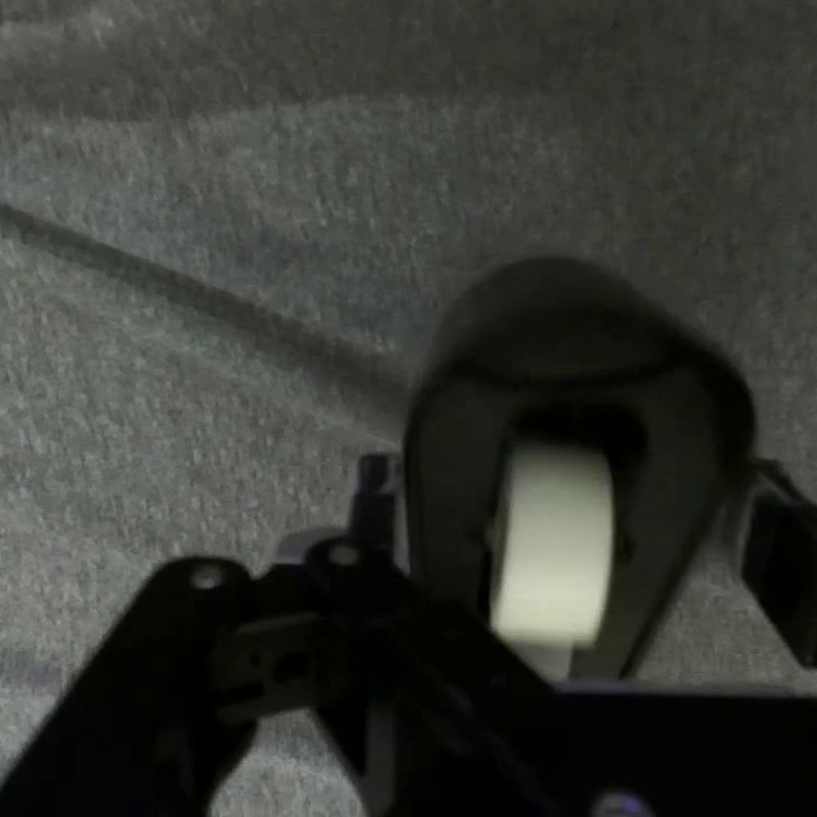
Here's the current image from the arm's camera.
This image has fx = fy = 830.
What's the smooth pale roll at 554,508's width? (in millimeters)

22 mm.

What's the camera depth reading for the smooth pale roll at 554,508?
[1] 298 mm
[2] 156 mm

2

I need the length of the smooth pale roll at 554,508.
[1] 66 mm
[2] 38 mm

2

